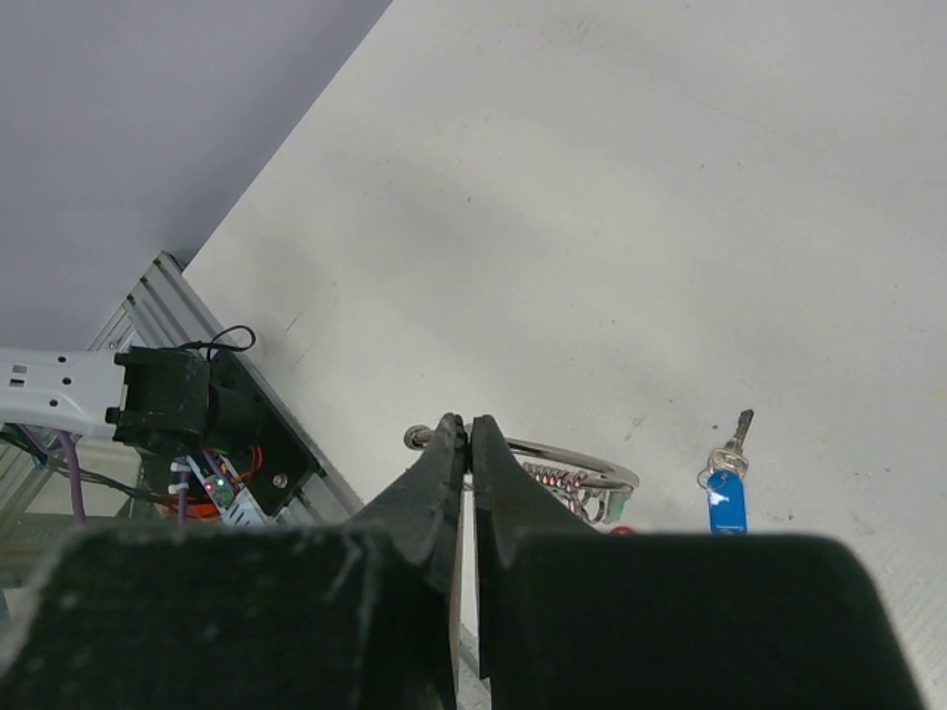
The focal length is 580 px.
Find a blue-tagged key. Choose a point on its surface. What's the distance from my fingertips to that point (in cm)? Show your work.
Where the fingertips would meet: at (470, 427), depth ≈ 14.9 cm
Blue-tagged key: at (728, 465), depth ≈ 38.9 cm
Ahead = object depth - fingertip depth = 38.9 - 14.9 = 24.0 cm
Right of the fingertips ≈ 17.3 cm
Down from the fingertips ≈ 5.4 cm
Total distance = √(ahead² + right² + down²) = √(24.0² + 17.3² + 5.4²) = 30.1 cm
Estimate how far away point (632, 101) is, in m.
0.507
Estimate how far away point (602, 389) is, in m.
0.443
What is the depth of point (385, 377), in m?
0.535
